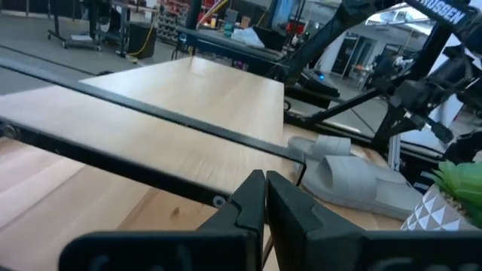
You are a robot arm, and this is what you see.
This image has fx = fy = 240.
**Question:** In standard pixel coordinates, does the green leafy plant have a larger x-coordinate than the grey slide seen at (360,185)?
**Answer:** yes

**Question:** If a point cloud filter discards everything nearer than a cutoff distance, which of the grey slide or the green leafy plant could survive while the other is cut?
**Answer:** the grey slide

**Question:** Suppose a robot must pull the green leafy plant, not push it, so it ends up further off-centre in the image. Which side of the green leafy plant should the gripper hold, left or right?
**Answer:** right

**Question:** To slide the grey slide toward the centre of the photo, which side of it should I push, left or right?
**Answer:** right

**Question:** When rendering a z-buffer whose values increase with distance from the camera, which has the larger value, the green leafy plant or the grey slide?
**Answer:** the grey slide

